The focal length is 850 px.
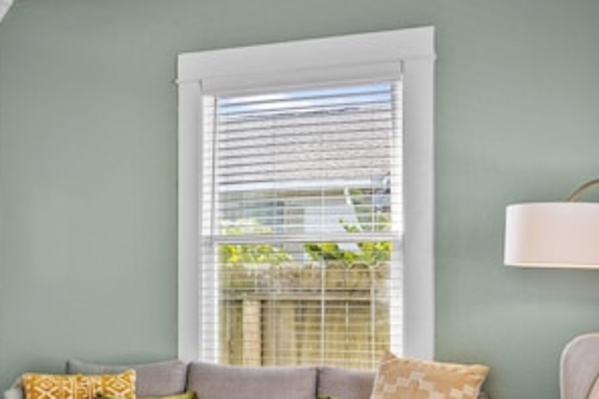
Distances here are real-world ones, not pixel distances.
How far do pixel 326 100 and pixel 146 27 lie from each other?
1087 millimetres

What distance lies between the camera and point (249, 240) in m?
4.40

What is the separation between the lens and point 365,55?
4.30 metres

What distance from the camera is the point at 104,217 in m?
4.59

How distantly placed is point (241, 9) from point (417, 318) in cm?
182

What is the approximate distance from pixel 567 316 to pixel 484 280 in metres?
0.38

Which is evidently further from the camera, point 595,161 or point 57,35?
point 57,35

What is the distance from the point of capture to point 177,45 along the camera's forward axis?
4589mm

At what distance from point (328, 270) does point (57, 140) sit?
171 cm

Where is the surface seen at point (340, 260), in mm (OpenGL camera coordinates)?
(200, -306, -4294)

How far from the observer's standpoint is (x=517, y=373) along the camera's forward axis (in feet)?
13.1

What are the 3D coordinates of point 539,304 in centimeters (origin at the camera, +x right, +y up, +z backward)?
(107, -48, -401)

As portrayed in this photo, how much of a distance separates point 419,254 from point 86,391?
1732 mm

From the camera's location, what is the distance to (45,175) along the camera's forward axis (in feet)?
15.4

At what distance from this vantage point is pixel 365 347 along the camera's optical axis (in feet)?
13.9

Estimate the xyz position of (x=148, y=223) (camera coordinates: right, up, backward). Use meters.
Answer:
(-0.81, -0.13, -4.52)

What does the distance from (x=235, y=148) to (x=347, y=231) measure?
28.9 inches

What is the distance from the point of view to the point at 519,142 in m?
4.13

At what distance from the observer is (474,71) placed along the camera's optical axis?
421cm
